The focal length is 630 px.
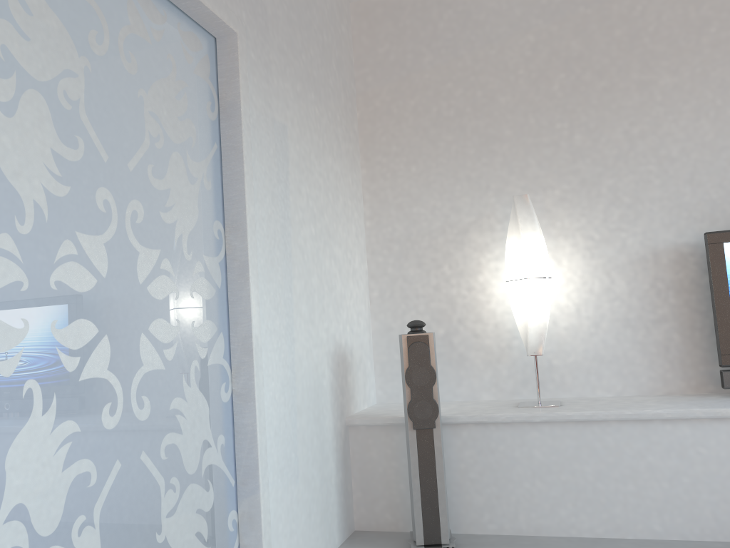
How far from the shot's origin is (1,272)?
161 cm

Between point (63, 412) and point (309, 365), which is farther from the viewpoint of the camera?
point (309, 365)

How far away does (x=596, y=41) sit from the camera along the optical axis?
4025 mm

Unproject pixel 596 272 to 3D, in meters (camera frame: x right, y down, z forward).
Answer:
(1.44, -0.01, 3.93)

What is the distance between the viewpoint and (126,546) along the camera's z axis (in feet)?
6.42

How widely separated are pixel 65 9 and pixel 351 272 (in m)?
2.40

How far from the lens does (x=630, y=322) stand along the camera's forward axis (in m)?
3.85

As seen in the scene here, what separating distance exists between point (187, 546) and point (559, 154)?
312cm

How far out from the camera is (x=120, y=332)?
6.63 ft

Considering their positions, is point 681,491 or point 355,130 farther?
point 355,130

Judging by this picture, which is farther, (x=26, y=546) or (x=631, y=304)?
(x=631, y=304)

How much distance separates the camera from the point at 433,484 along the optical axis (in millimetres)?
3230

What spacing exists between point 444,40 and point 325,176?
1.42 meters

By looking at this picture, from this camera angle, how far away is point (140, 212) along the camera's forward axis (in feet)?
7.13

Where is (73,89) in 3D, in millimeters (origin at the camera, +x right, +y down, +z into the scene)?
(-884, -558, 1913)

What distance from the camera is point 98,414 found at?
189cm

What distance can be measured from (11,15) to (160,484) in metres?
1.50

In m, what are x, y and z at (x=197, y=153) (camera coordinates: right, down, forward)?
(-0.68, -0.49, 2.56)

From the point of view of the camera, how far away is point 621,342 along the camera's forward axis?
3861 mm

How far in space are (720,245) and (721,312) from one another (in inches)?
14.8

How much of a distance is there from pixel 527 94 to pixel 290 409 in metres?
2.57

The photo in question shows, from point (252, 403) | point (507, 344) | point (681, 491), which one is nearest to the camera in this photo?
point (252, 403)

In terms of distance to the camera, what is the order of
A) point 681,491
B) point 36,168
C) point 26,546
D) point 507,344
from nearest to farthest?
point 26,546 < point 36,168 < point 681,491 < point 507,344
